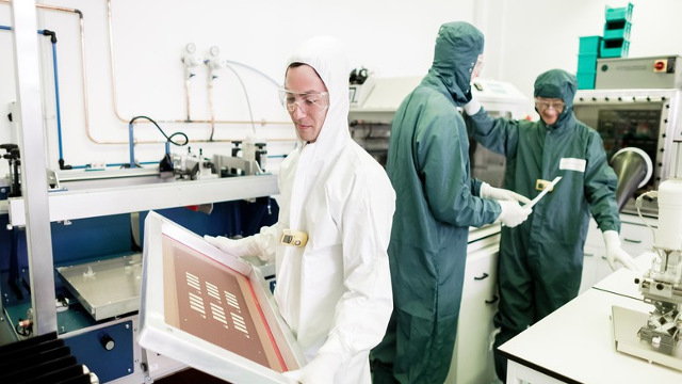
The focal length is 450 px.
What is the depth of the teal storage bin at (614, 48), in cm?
303.5
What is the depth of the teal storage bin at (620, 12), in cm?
301.8
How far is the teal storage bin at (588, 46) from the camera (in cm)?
306.4
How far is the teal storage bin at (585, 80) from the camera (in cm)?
310.4
